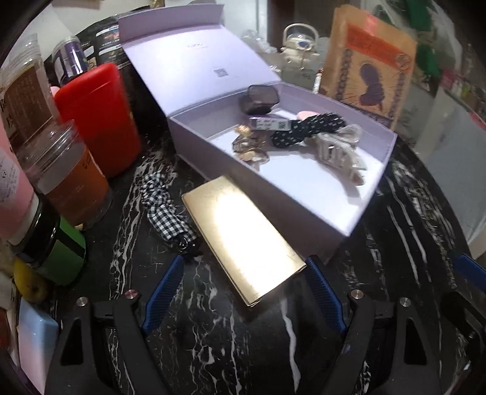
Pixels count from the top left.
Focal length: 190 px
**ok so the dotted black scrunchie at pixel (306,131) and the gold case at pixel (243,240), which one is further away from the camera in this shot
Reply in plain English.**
Of the dotted black scrunchie at pixel (306,131) and the gold case at pixel (243,240), the more remote from the camera is the dotted black scrunchie.

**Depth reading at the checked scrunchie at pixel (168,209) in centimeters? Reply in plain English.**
The z-distance from the camera to the checked scrunchie at pixel (168,209) is 15.4 centimeters.

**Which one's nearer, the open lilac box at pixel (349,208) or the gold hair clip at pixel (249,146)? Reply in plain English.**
Looking at the open lilac box at pixel (349,208) and the gold hair clip at pixel (249,146), the camera sits closer to the open lilac box.

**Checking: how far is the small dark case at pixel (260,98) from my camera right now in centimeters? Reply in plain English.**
The picture puts the small dark case at pixel (260,98) at a depth of 21.9 centimeters.

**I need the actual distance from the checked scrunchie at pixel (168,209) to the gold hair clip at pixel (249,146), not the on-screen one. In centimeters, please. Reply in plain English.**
Going straight from the checked scrunchie at pixel (168,209) to the gold hair clip at pixel (249,146) covers 11.6 centimeters.

